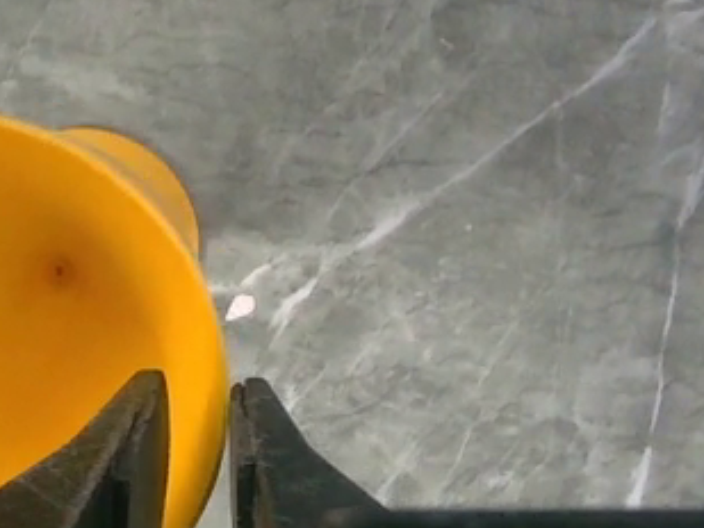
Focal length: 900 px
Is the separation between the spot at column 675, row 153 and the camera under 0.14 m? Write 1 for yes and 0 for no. 0
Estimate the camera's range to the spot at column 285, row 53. Measured from the camera, the spot at column 285, row 53 is 0.290 m away.
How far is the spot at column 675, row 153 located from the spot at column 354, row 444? The actual distance between the spot at column 675, row 153 and the spot at column 354, row 444 is close to 0.147 m.
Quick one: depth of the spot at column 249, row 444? The spot at column 249, row 444 appears at a camera distance of 0.108 m.
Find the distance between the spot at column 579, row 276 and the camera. Seen from the camera, the spot at column 579, row 276 lies at a depth of 0.319 m.
